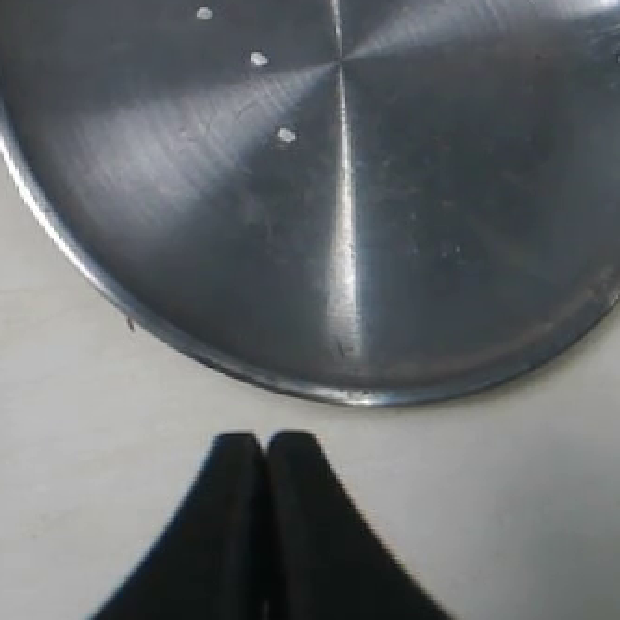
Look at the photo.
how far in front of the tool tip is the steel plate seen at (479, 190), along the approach ~148 millimeters
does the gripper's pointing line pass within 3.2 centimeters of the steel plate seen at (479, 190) no
